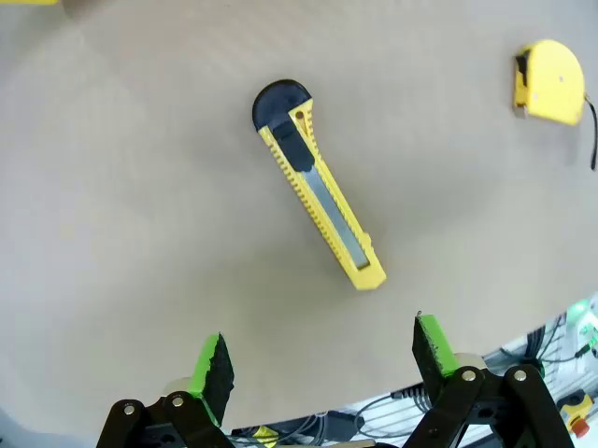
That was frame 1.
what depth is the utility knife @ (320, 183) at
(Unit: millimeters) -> 202
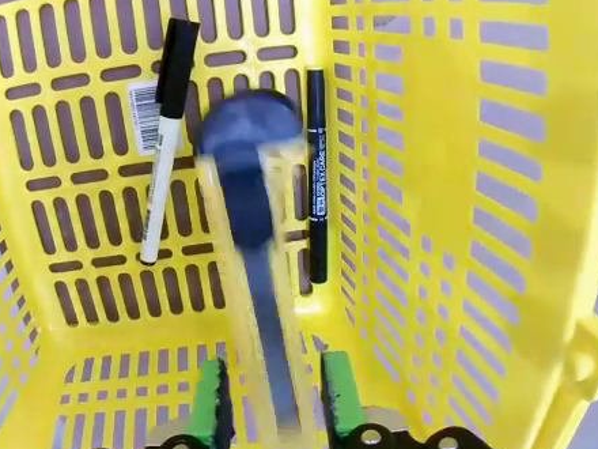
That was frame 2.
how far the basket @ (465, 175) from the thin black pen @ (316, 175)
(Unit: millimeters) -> 125
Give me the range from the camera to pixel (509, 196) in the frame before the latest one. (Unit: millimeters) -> 213
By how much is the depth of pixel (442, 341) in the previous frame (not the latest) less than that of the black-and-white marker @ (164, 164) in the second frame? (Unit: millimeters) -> 137
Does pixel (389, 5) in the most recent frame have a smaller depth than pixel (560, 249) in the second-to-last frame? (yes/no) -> yes
